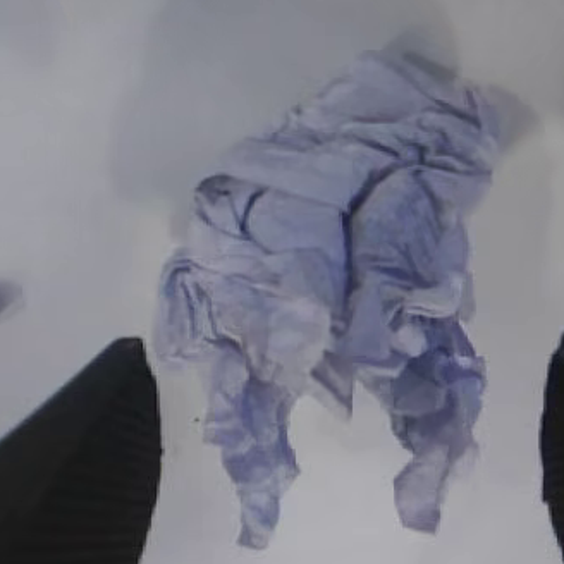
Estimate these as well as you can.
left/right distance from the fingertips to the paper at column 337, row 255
Lining my fingers up with the paper at column 337, row 255 takes a sideways move of 0.1 centimetres to the left.
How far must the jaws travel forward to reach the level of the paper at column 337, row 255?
Along the tool axis, the paper at column 337, row 255 sits beyond the tool tip by 1.6 centimetres.
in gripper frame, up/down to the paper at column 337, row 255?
Measured in the wrist cam image, the paper at column 337, row 255's vertical distance from the end effector's aim line is 0.8 centimetres up.
